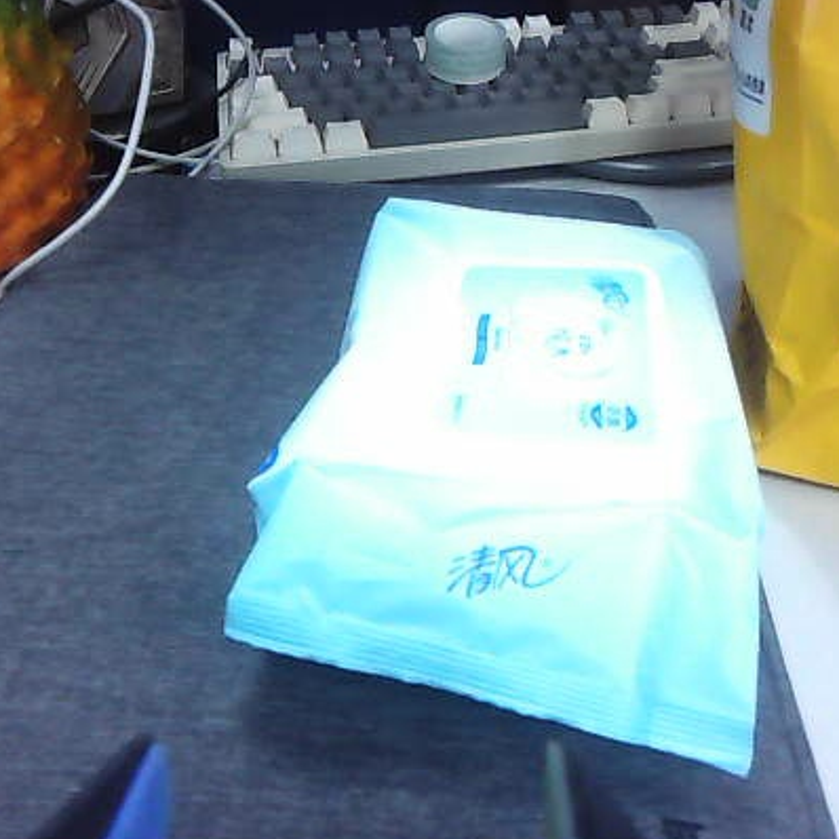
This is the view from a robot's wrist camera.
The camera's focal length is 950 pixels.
### How far away does the wipes pack near (509, 500) sit from the point where this was shot? Roughly is fine.
Approximately 22 cm.

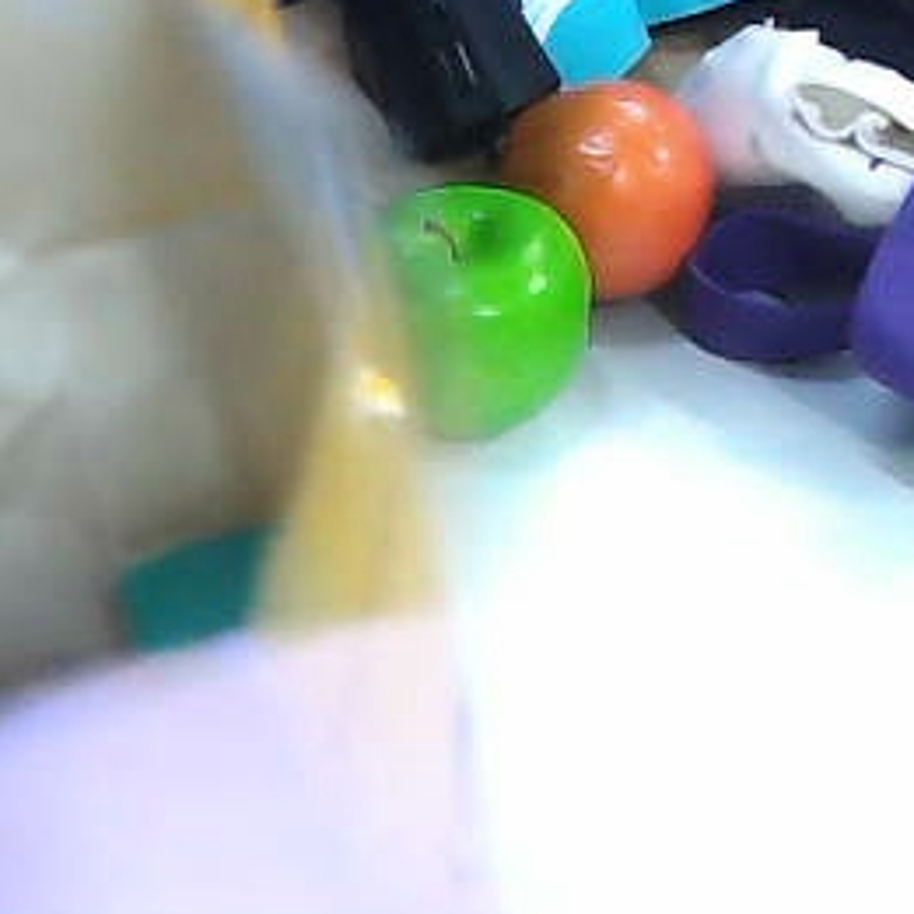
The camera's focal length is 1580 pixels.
### How far away does the green apple sit from the point where this was shot? Roughly is fine.
Approximately 49 cm.

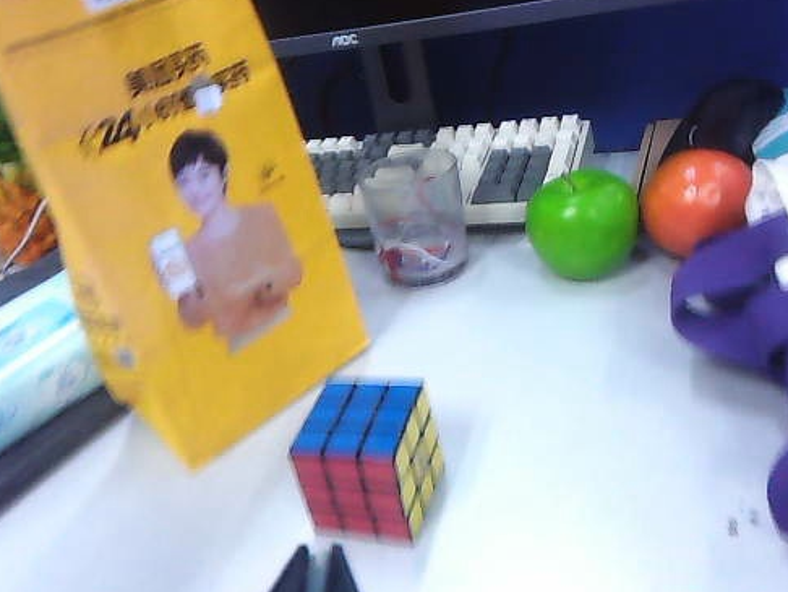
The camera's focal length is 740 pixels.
### How far away does the bag near (135, 72) sit from the point where this was shot? Roughly is fine.
Approximately 39 cm.

